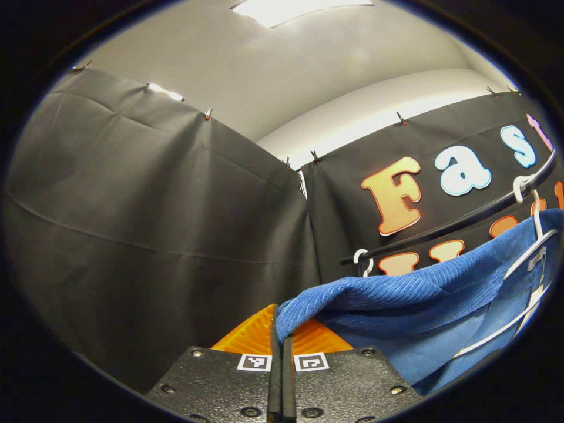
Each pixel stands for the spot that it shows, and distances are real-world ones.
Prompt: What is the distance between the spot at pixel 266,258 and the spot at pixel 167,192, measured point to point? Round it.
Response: 0.44 m.

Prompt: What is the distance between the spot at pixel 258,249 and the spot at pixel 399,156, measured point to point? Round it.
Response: 0.77 m.

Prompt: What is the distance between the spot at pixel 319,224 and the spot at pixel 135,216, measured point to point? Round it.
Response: 0.82 m.

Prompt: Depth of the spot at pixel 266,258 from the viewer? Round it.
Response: 0.69 m.

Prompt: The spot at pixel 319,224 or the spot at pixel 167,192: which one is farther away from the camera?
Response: The spot at pixel 319,224.

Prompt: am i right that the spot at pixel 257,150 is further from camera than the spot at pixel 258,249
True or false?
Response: True.

